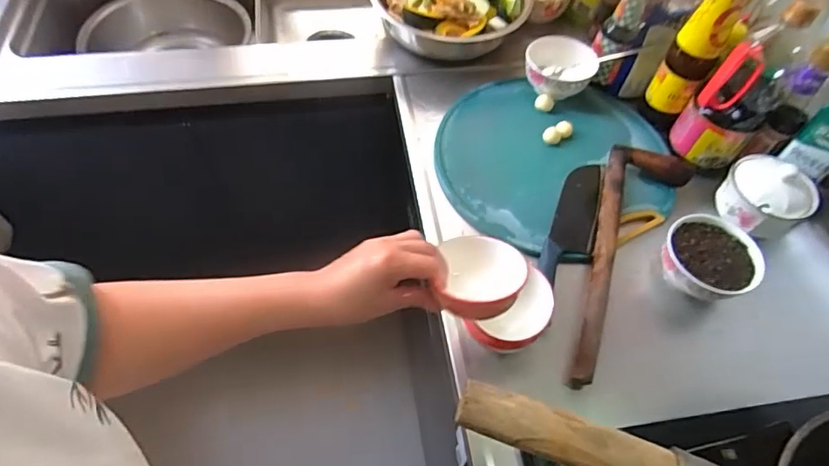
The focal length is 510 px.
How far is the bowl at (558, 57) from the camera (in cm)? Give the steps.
Edges: (525, 66), (599, 66)
Physical size ≈ 12.3 cm
Size in the image = 599 - 525 = 74 px
Distance = focal length * physical size / size in the image = 510 * 12.3 / 74 = 84.8 cm
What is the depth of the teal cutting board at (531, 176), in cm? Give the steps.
Edges: (433, 152), (668, 152)
Physical size ≈ 36.3 cm
Size in the image = 668 - 433 = 235 px
Distance = focal length * physical size / size in the image = 510 * 36.3 / 235 = 78.8 cm
